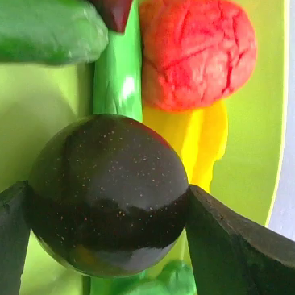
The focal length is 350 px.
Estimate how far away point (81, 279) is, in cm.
20.1
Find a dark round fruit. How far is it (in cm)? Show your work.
Pixel: (104, 171)
Opposite edges: (61, 263), (153, 130)
Span in the image = √((153 − 61)² + (263 − 130)²) = 162 px
Physical span ≈ 6.0 cm
Depth = focal length × physical span ÷ span in the image = 350 × 6.0 ÷ 162 = 13.0 cm
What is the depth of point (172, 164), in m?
0.131
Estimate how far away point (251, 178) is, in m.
0.262
